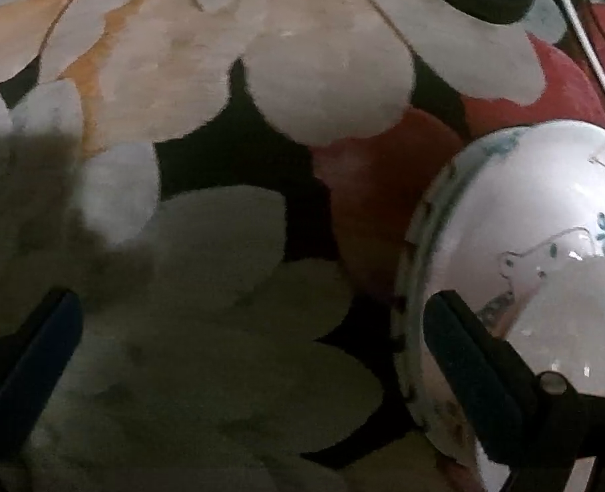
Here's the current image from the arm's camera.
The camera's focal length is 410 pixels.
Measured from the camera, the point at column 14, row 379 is 67 mm away.
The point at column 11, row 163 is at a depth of 211 mm.
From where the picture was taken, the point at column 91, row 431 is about 200 mm away.
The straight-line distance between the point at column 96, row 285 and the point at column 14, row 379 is 152 mm.
